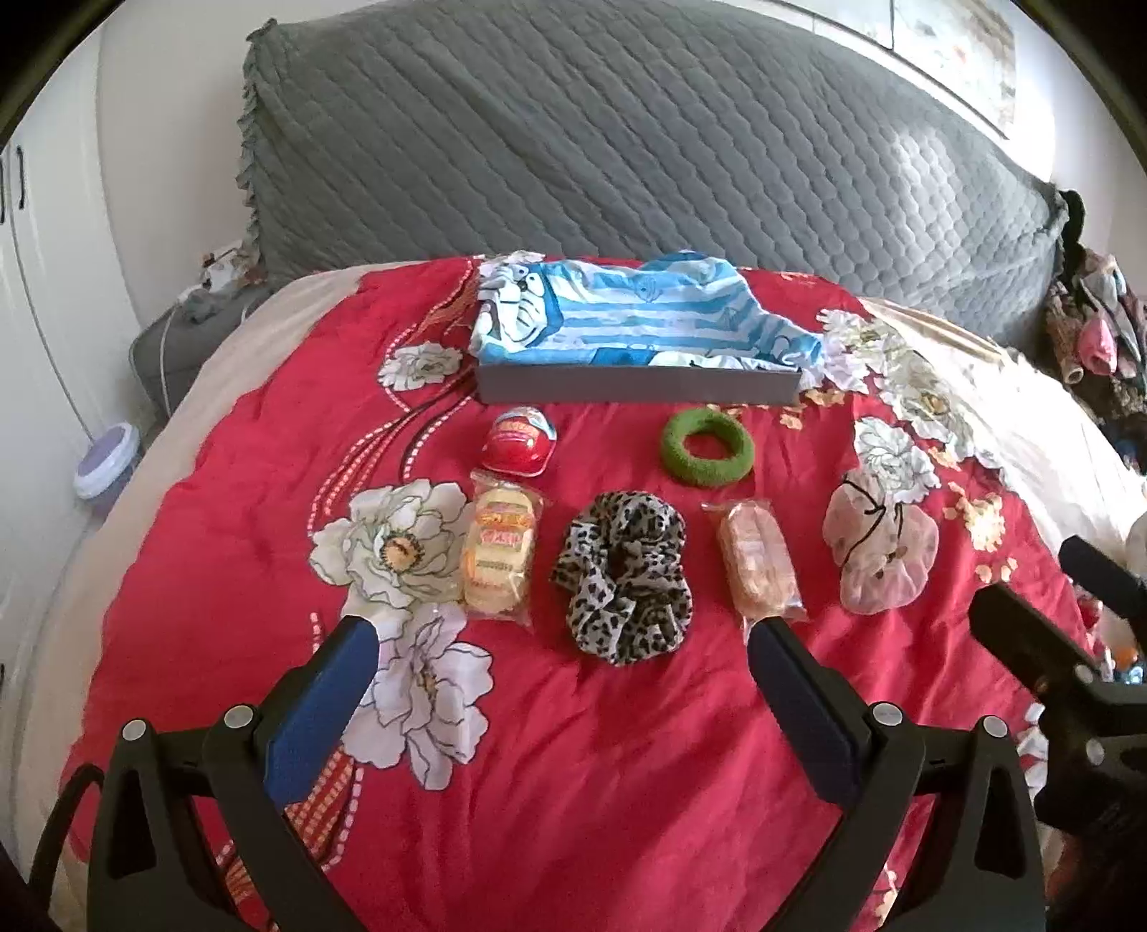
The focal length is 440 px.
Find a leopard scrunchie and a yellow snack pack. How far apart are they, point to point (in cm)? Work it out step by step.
Leopard scrunchie: at (622, 578), depth ≈ 24.9 cm
Yellow snack pack: at (500, 553), depth ≈ 24.7 cm
Gap in the image plane ≈ 7.1 cm
Depth gap = 24.9 − 24.7 = 0.2 cm
Distance = √(gap in the image plane² + depth gap²) = √(7.1² + 0.2²) = 7.1 cm
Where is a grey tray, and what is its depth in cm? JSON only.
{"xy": [639, 384], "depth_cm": 37.2}
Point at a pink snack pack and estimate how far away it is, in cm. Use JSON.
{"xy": [760, 567], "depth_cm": 23.9}
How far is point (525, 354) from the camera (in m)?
0.351
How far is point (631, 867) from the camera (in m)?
0.146
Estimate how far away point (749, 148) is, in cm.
56.0
